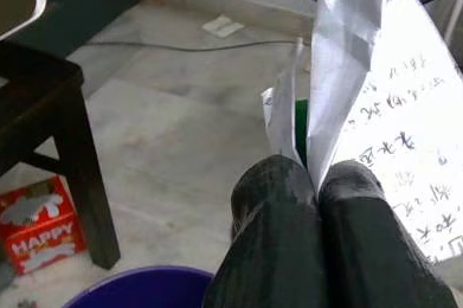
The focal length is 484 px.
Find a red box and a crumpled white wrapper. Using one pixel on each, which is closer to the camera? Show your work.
Red box: pixel (38, 223), depth ≈ 82.4 cm
Crumpled white wrapper: pixel (414, 128), depth ≈ 12.0 cm
Depths: 12.0 < 82.4
Closer: crumpled white wrapper
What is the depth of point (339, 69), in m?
0.103
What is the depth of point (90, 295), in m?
0.527
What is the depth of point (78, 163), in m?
0.720
